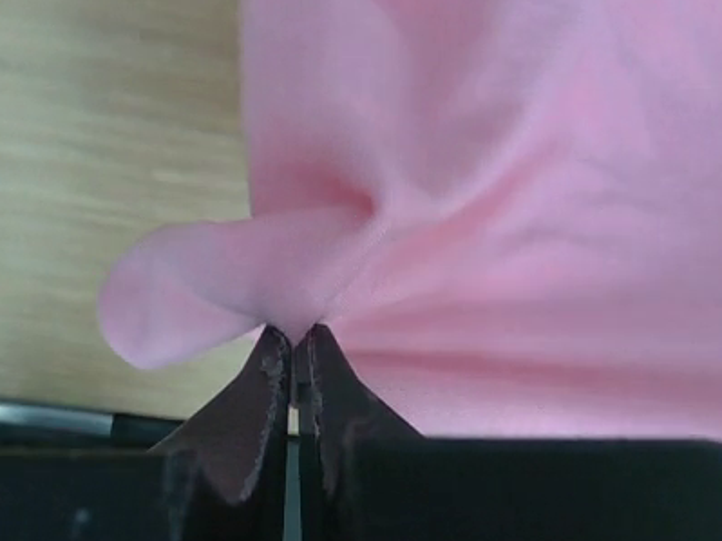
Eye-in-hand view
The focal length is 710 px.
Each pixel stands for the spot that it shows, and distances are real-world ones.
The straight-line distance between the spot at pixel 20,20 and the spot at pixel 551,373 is twenty-six centimetres.
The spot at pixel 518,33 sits twenty-six centimetres from the camera.
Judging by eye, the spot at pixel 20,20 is twenty-six centimetres from the camera.
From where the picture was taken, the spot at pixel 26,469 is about three centimetres away.
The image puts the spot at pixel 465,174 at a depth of twenty-six centimetres.
